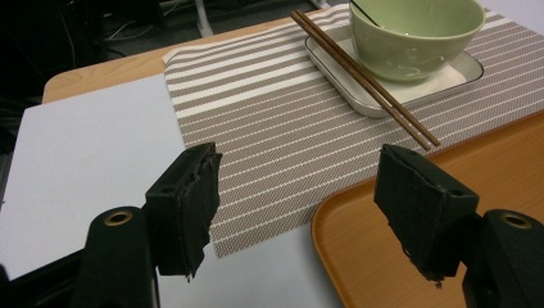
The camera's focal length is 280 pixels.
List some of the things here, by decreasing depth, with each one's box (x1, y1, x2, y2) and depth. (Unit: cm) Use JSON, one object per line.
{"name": "white rectangular plate", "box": [305, 26, 484, 118], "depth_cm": 29.5}
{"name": "brown wooden chopstick", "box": [291, 10, 440, 150], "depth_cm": 28.5}
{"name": "striped placemat", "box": [166, 12, 544, 257], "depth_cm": 25.3}
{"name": "green bowl", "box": [350, 0, 485, 82], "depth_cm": 23.9}
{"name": "brown wooden tray", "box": [312, 113, 544, 307], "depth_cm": 19.0}

